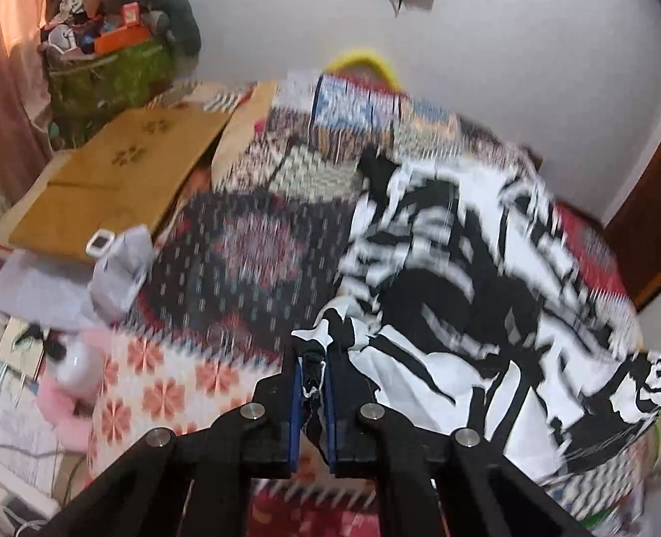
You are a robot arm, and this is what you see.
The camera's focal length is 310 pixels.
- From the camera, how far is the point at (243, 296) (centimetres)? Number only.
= 28.9
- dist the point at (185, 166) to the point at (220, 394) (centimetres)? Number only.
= 45.7
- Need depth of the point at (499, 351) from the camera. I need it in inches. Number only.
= 9.0
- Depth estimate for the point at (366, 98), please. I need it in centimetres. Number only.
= 68.4
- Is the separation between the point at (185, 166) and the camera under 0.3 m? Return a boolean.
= False
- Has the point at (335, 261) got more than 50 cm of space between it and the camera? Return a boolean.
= False
